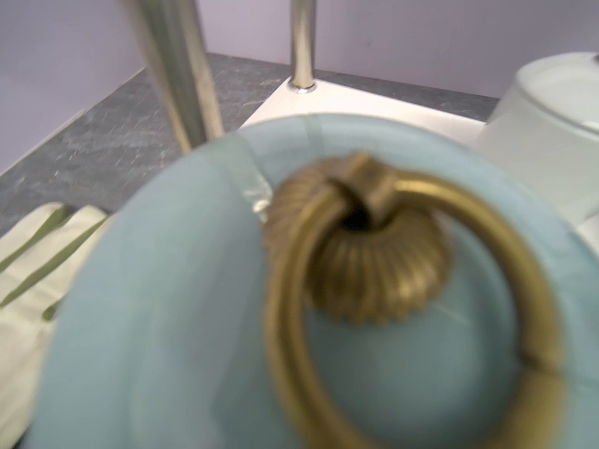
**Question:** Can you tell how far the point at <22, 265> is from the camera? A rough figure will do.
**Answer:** 8 inches

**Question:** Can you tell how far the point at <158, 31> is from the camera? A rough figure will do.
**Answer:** 4 inches

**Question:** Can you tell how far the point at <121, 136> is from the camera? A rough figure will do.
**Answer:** 12 inches

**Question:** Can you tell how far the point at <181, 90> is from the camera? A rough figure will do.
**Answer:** 5 inches

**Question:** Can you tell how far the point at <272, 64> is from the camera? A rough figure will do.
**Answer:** 18 inches

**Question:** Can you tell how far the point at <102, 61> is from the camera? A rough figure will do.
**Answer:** 16 inches

